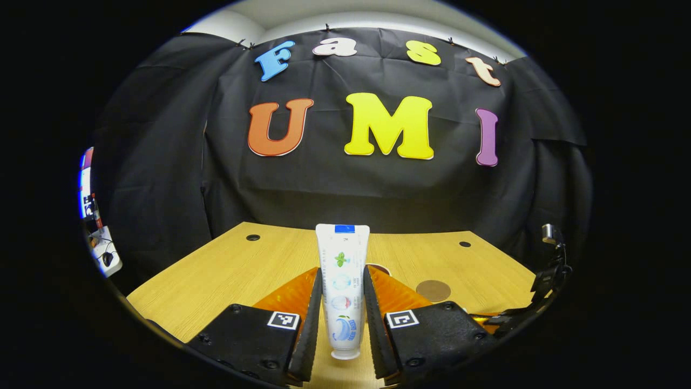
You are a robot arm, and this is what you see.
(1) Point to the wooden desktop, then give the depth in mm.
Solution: (x=215, y=269), 306 mm
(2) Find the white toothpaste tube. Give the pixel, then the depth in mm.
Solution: (x=344, y=246), 129 mm
